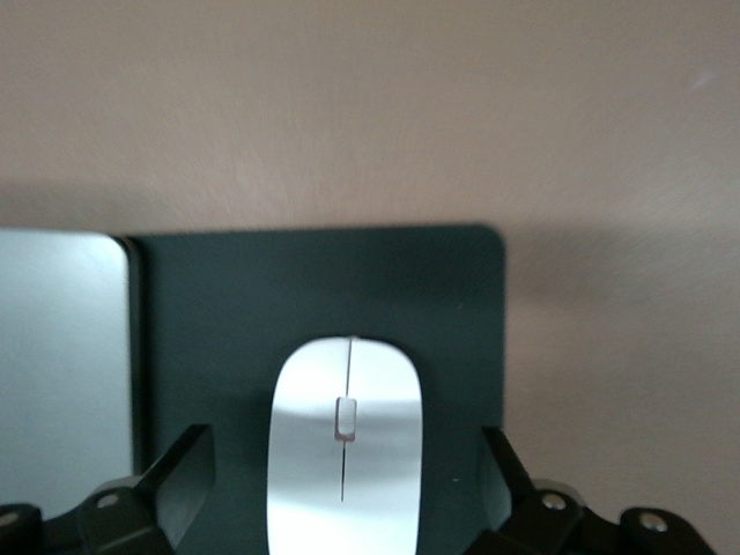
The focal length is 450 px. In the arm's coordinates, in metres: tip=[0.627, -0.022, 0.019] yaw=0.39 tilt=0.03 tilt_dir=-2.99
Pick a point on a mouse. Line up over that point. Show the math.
Mouse: at (345, 421)
Where the gripper would land: (348, 437)
Offset right in the picture ≈ -0.001 m
Offset up in the picture ≈ 0.007 m
Picture right, in the arm's axes = (cos(yaw), sin(yaw)) = (cos(0.39), sin(0.39)) = (0.925, 0.380)
Picture up, in the arm's axes = (-sin(yaw), cos(yaw)) = (-0.380, 0.925)
Move = offset right · picture right + offset up · picture up = -0.001 · (0.925, 0.380) + 0.007 · (-0.380, 0.925) = (-0.004, 0.006) m
New position = tip + move = (0.627, -0.022) + (-0.004, 0.006) = (0.623, -0.016) m
Length of the move = √((-0.004)² + 0.006²) = 0.007 m
Already lined up (within 0.02 m)? 0.007 < 0.02, so yes
